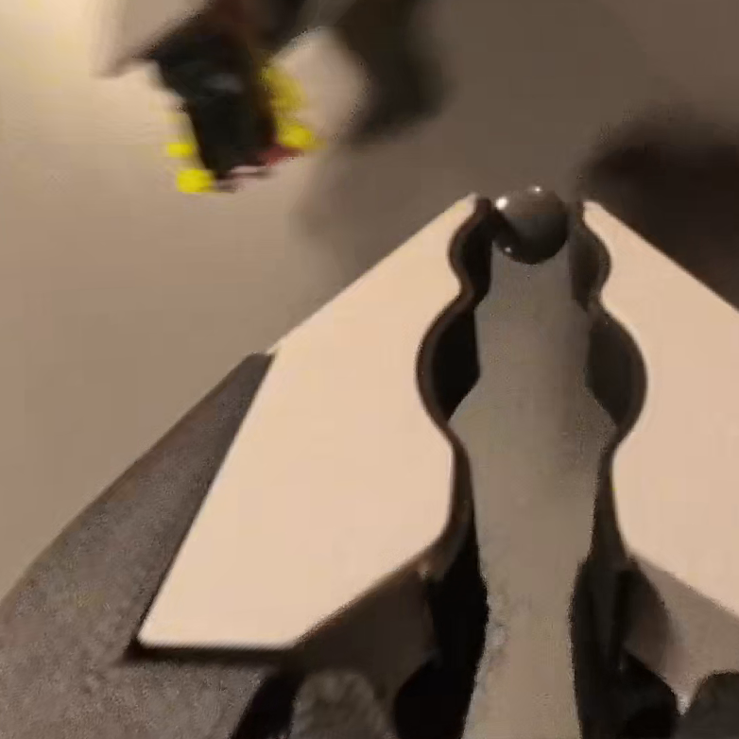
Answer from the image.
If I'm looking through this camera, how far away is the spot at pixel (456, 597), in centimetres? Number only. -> 7.4
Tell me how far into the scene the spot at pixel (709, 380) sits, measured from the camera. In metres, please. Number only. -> 0.086
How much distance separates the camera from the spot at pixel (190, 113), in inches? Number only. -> 6.5
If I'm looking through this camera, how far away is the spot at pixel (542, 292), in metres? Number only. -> 0.180
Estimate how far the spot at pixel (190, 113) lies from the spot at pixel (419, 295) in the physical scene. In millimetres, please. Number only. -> 83
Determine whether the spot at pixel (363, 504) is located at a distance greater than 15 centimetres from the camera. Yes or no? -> No
